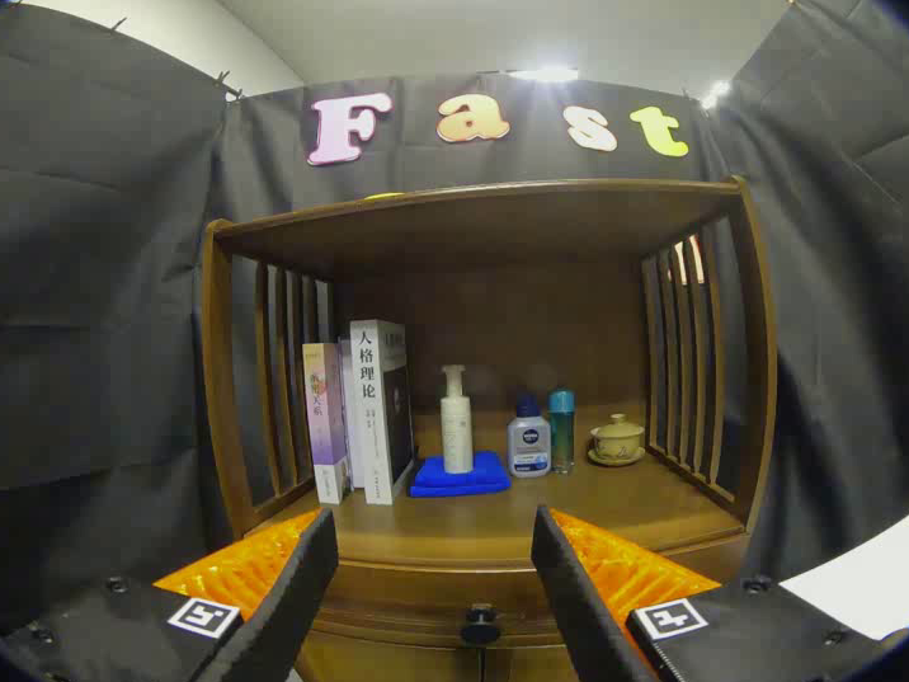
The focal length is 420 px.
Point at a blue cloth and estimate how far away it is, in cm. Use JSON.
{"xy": [432, 481], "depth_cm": 53.3}
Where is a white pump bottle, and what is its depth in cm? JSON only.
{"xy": [455, 405], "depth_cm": 59.1}
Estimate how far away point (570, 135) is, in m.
1.007
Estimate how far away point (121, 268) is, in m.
0.779
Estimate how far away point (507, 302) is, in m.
0.695
